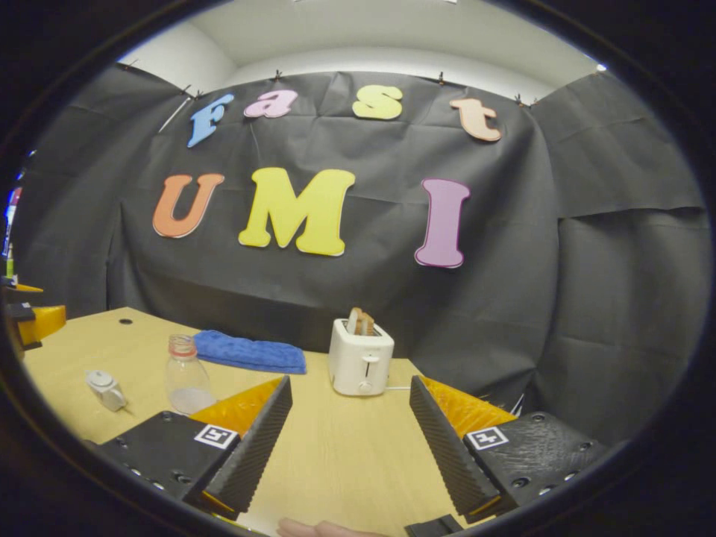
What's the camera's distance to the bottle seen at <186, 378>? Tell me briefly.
17.9cm.
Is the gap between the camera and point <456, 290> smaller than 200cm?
yep
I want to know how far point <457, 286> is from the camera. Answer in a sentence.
I'd say 69.3cm.
